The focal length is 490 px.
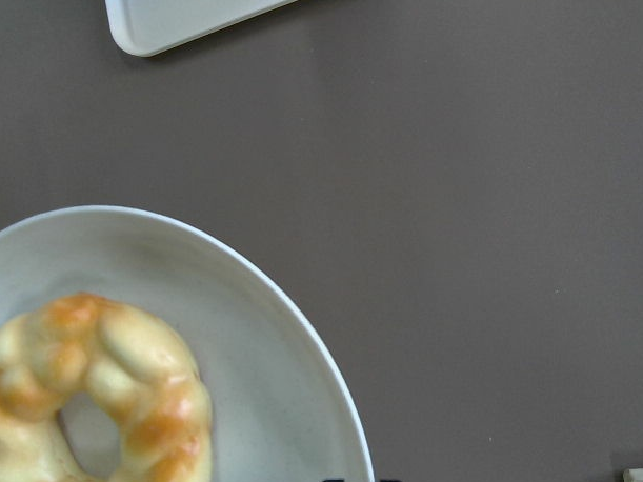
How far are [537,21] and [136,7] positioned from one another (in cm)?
33.2

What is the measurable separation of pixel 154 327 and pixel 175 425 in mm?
38

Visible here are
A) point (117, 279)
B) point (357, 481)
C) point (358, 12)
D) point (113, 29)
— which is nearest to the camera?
point (357, 481)

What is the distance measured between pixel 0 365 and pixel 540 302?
321 mm

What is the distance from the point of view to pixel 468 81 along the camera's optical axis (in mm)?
359

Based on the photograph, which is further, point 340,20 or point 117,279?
point 340,20

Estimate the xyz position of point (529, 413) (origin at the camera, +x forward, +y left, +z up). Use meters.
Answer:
(0.345, -0.148, -0.122)

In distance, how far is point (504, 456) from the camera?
0.349 metres

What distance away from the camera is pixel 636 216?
0.329 meters

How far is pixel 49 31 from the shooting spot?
0.462m

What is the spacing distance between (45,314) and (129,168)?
0.269 m

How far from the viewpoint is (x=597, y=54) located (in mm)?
336

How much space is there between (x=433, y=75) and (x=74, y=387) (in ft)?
1.020

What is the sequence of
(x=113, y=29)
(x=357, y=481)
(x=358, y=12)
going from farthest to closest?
(x=113, y=29) → (x=358, y=12) → (x=357, y=481)

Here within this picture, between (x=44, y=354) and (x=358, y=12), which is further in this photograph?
(x=358, y=12)

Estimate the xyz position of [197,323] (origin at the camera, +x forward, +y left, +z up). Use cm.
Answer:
(19.9, 5.1, -3.4)

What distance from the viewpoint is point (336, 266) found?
384mm

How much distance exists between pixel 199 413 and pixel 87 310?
0.060 m

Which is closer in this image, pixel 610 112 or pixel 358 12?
pixel 610 112

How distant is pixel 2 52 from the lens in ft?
1.566

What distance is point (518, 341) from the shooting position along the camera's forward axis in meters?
0.348

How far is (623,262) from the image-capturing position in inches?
13.03

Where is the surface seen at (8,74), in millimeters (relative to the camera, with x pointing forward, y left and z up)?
(475, 307, 164)
